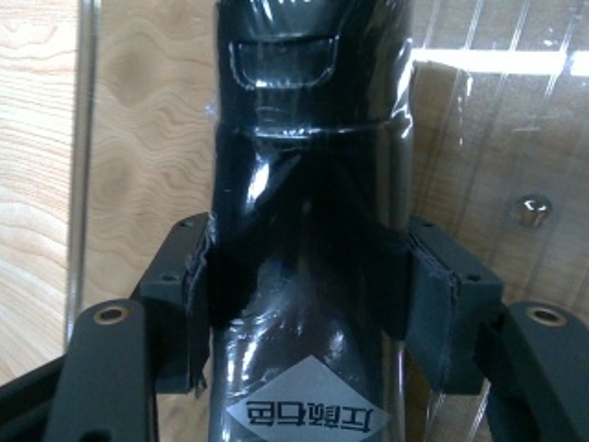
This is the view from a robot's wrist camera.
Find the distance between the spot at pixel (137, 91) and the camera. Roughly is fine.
Around 17 centimetres.
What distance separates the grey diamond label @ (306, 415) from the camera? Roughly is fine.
Around 8 centimetres.
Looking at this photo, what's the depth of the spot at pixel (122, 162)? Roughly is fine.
Around 18 centimetres.
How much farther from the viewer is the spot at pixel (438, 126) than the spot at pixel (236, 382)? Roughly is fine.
Around 3 centimetres.
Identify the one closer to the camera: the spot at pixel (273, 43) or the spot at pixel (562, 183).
The spot at pixel (273, 43).
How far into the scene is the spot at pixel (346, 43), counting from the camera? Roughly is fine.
Around 7 centimetres.
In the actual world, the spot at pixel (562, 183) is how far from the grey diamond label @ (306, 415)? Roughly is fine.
Around 8 centimetres.
